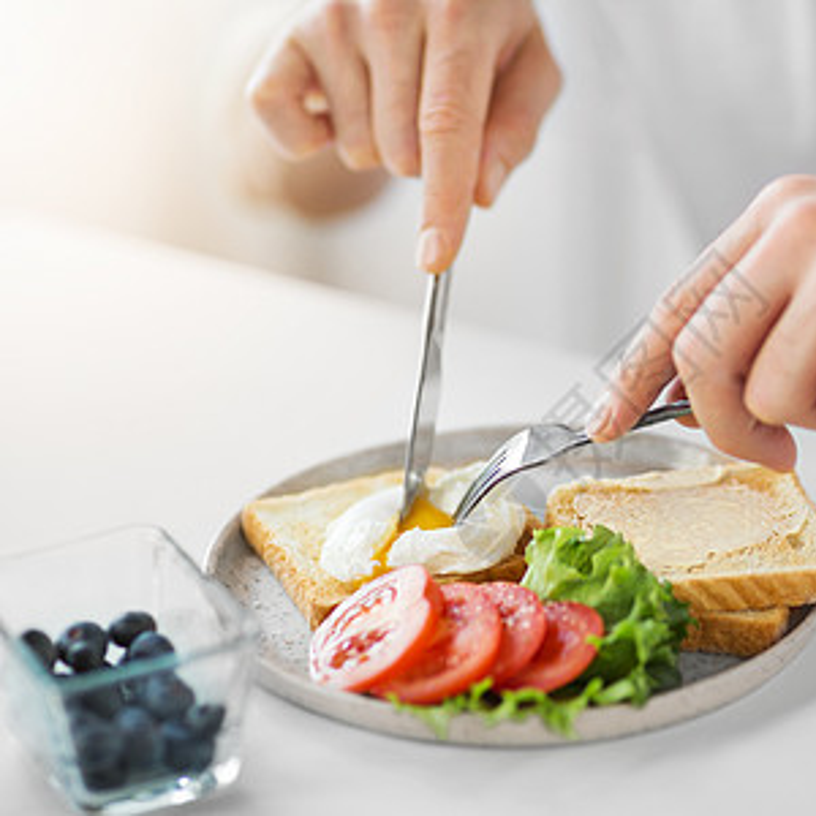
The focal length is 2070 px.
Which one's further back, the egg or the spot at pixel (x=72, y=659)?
The egg is further away.

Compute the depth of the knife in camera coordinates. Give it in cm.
Maybe 87.9 centimetres.

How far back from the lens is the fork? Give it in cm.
That's 81.2 centimetres.

